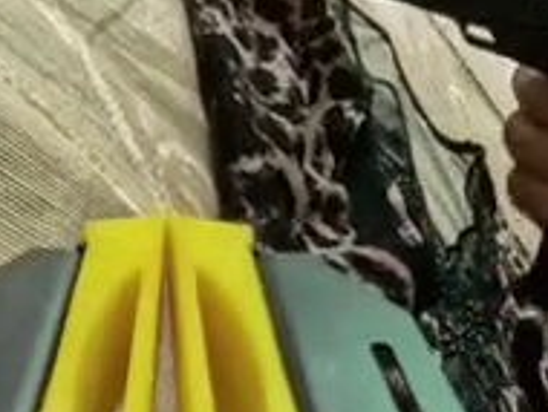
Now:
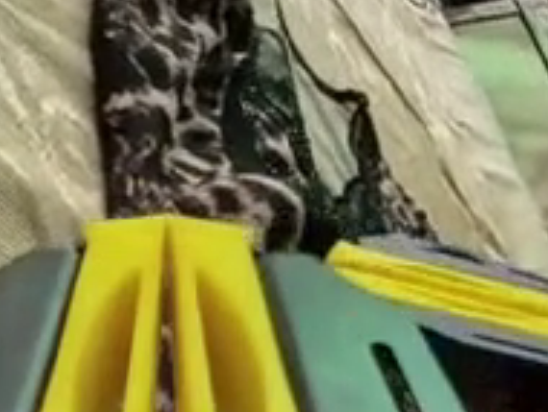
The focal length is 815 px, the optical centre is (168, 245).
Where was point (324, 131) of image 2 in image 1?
[439, 182]
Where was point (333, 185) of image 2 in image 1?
[446, 235]
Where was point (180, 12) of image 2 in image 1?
[296, 66]
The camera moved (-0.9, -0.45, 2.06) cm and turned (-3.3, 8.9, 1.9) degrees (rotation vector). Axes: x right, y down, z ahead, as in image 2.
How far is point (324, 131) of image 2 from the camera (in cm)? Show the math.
Match in image 1: (439, 182)
Lens distortion: too large to triangulate
Depth ~ 61.9 cm
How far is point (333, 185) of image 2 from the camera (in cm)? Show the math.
Match in image 1: (446, 235)
Lens distortion: too large to triangulate
Depth ~ 58.3 cm
